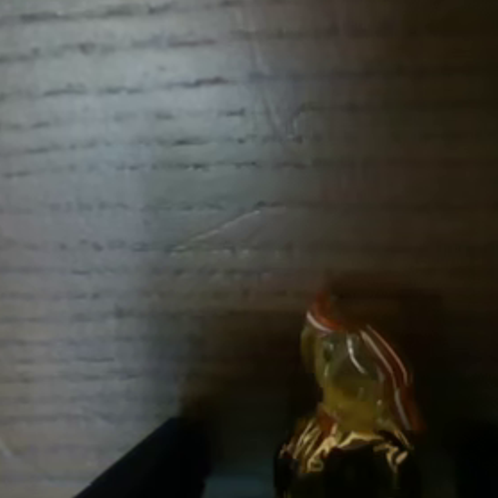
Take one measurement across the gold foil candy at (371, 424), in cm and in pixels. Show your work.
Actual size: about 1.7 cm
Endpoints: (297, 424), (422, 424)
Size in the image = 422 - 297 = 125 px
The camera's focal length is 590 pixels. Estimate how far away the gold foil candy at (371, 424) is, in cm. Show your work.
Distance = focal length * actual size / size in the image = 590 * 1.7 / 125 = 8.0 cm
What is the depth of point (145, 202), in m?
0.09
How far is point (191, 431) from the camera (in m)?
0.09
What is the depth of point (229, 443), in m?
0.10
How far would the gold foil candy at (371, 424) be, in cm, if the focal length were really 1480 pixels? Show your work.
Distance = focal length * actual size / size in the image = 1480 * 1.7 / 125 = 20.1 cm
